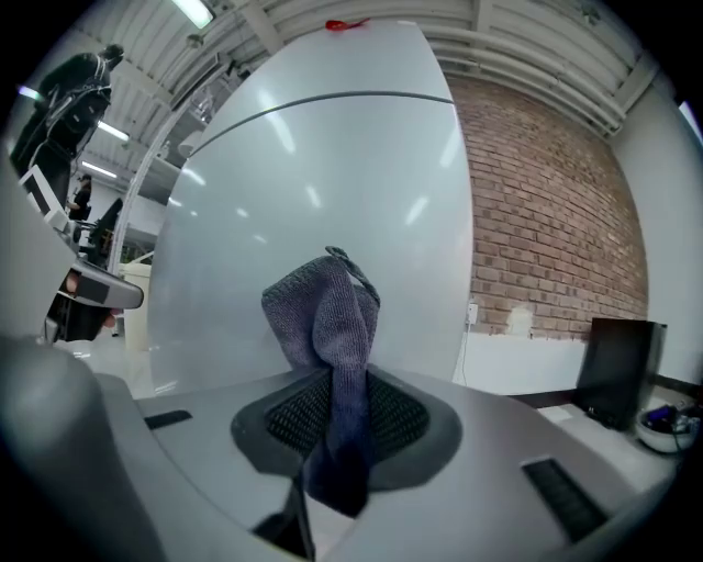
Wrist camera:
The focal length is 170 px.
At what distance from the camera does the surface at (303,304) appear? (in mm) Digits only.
109
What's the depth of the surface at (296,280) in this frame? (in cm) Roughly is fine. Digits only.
11
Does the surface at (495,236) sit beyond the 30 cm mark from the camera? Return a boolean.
true
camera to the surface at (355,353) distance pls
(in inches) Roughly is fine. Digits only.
4
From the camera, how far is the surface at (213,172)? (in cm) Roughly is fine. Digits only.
17
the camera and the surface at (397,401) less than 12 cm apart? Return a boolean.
true
